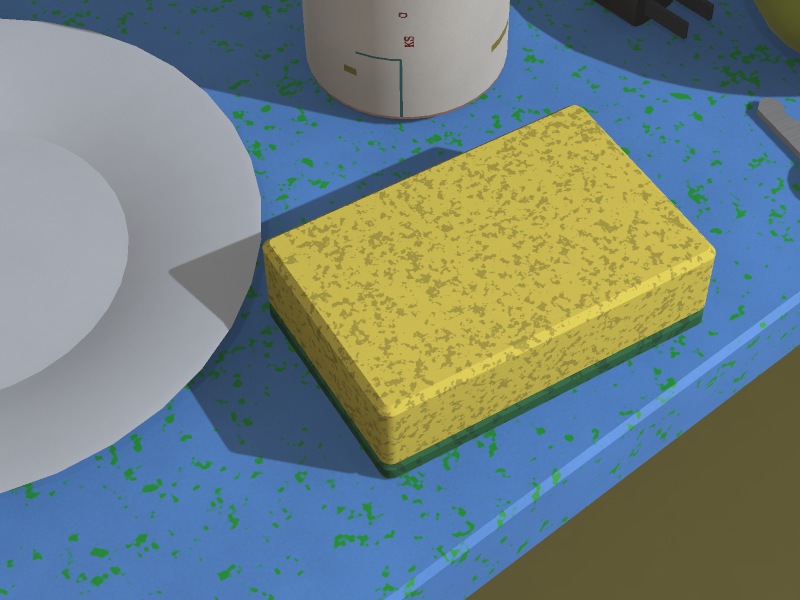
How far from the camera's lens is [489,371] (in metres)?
0.43

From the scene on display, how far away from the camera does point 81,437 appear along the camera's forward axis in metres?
0.44

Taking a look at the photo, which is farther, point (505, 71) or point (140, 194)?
point (505, 71)

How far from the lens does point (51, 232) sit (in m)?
0.50

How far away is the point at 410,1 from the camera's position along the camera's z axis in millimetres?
489

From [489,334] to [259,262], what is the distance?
9.0 cm

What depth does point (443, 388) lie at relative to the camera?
42.9cm

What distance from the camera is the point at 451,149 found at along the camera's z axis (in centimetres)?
52.4

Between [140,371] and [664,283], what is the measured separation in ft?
0.47

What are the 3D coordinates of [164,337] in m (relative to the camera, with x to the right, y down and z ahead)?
(-0.066, 0.010, 0.464)

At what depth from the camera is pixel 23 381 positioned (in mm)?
464

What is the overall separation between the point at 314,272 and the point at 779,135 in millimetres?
166

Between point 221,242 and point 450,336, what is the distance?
0.08 m

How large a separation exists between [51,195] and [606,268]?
174 mm

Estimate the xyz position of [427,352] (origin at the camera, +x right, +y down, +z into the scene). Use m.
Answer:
(0.007, 0.014, 0.434)

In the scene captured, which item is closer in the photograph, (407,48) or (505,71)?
(407,48)

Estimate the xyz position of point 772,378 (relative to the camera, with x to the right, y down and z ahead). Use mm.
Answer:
(352, 74, 1576)

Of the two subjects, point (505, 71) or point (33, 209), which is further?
point (505, 71)

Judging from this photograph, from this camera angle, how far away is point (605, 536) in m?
1.47

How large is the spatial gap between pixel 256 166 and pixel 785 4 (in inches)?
6.70

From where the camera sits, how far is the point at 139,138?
514 millimetres
